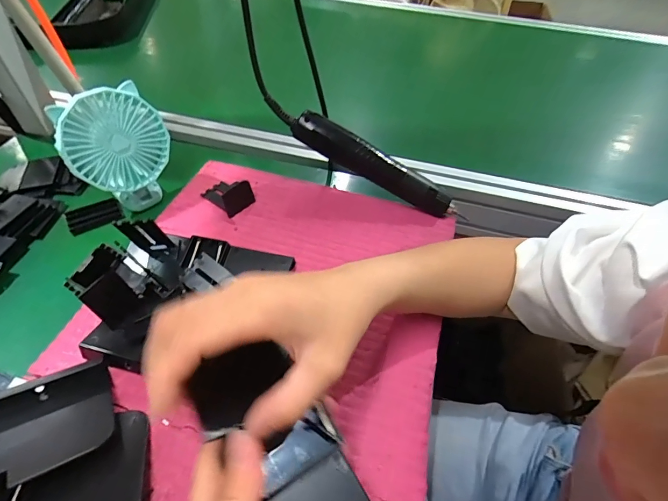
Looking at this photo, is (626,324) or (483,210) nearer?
(626,324)

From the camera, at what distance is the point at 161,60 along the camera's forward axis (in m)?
1.410

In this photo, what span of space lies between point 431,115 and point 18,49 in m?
1.016

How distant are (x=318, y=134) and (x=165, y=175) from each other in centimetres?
22.6

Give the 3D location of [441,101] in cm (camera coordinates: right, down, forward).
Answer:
(32.7, -45.0, 114.3)

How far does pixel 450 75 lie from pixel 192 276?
974mm

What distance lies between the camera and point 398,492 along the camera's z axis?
0.867 ft

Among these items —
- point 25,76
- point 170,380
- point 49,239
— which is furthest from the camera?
point 25,76

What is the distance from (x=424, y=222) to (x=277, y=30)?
0.946m

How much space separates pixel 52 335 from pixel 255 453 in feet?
0.846

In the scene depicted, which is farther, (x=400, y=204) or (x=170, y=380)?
(x=400, y=204)

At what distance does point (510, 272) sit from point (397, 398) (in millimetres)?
155

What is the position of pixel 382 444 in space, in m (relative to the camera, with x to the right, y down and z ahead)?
(0.037, 0.145, 0.283)

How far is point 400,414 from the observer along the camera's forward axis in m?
0.296

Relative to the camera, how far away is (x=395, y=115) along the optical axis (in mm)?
1249

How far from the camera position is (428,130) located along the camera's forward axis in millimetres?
1259

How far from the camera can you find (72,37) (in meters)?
0.695

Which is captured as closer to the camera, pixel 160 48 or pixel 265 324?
pixel 265 324

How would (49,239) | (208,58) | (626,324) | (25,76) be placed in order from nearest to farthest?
(626,324) < (49,239) < (25,76) < (208,58)

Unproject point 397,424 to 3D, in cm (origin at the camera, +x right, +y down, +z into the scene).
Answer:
(4.9, 13.5, 29.2)

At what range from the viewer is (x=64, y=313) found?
34.9 cm

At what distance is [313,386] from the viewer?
20.2 centimetres

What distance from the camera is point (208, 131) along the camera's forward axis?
54.8cm
